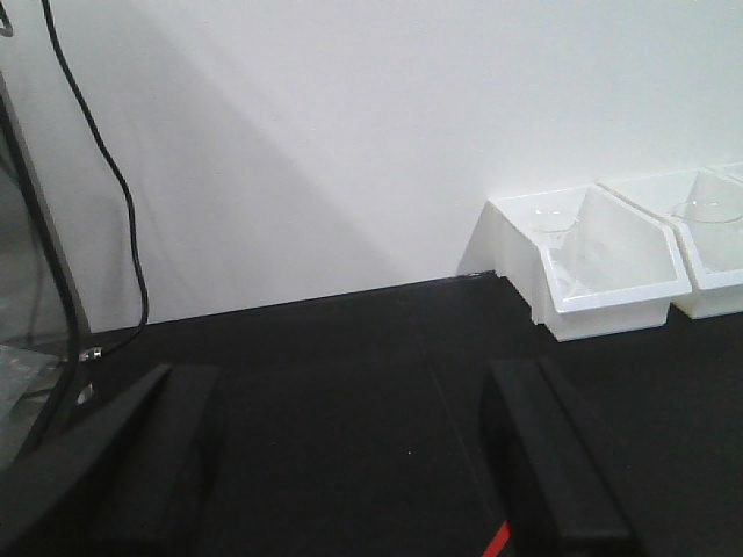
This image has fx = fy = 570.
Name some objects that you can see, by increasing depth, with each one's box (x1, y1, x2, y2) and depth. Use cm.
1. white plastic bin: [490, 185, 691, 341]; 78.7 cm
2. white plastic bin: [605, 169, 743, 318]; 80.2 cm

